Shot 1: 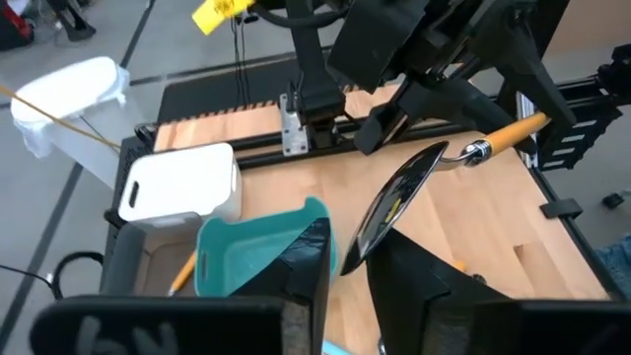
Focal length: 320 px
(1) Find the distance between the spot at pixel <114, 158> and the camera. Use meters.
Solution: About 1.53m.
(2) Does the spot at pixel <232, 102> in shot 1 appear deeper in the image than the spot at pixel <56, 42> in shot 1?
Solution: No.
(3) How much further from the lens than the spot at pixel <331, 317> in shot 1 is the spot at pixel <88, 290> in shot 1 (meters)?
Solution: About 0.93m.
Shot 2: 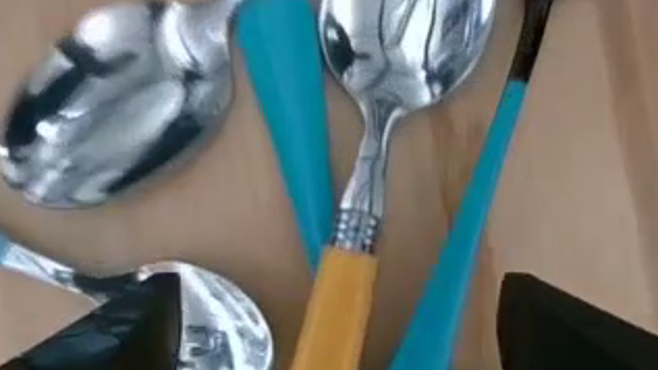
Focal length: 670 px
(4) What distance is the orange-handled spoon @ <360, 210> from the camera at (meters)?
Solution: About 0.16m.
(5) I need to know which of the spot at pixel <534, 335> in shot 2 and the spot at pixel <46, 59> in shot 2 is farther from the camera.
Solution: The spot at pixel <46, 59> in shot 2.
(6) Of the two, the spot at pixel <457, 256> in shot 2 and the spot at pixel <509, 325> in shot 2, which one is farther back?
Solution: The spot at pixel <457, 256> in shot 2.
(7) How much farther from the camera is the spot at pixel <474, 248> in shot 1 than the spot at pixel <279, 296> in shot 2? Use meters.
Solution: 0.34m.
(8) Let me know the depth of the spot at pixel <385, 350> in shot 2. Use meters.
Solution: About 0.17m.
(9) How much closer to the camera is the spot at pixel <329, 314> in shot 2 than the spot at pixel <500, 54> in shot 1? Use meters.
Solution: 0.02m.
